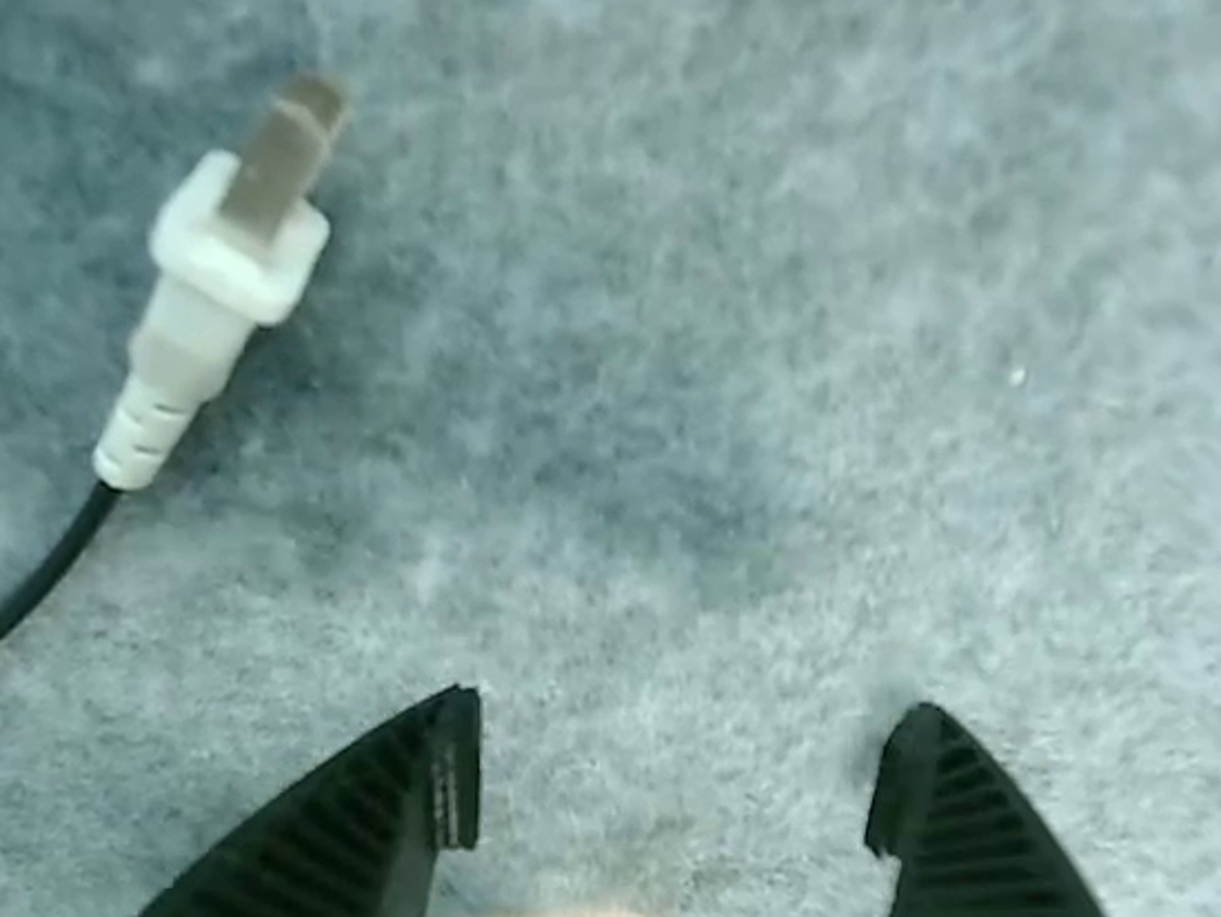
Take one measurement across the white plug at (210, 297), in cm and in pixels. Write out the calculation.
True span ≈ 5.3 cm
Edges: (124, 490), (309, 79)
Span in pixels = √((309 − 124)² + (490 − 79)²) = 451 px
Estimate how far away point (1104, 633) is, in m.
0.135
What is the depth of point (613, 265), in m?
0.114
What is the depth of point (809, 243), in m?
0.112
